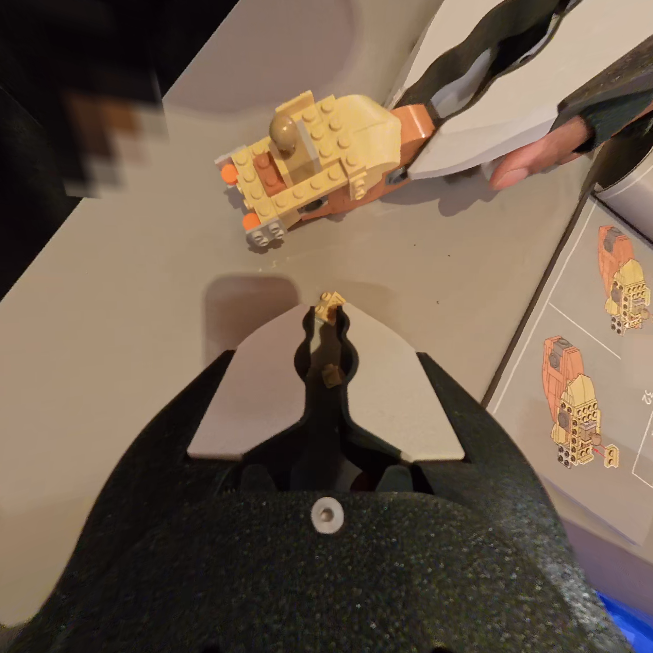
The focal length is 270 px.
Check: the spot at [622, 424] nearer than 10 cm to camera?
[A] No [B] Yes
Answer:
A
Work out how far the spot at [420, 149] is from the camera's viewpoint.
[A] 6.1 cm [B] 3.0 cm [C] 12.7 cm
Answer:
C
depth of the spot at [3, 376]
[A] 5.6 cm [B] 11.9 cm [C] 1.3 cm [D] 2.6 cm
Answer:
B
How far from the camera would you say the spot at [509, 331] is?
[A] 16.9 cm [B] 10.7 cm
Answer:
A
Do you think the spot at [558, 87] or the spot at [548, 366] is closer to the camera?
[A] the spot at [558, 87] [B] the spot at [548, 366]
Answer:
A
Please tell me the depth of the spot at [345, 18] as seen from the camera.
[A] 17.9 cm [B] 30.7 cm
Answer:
A
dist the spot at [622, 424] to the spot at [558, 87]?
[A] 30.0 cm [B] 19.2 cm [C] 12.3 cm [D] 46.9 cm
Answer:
B
